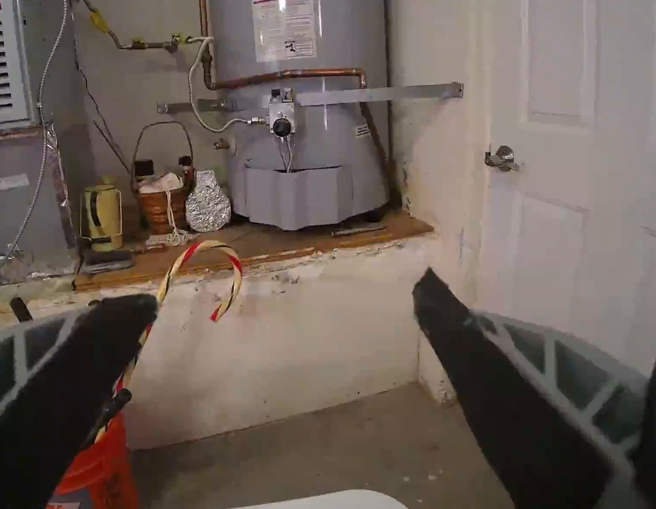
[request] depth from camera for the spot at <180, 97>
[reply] 164.3 cm or so.
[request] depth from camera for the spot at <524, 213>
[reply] 112.5 cm or so.
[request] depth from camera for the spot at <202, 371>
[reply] 129.3 cm or so.
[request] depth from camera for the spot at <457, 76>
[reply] 118.9 cm or so.
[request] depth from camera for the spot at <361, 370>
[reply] 153.7 cm or so.
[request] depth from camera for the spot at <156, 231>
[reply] 137.3 cm or so.
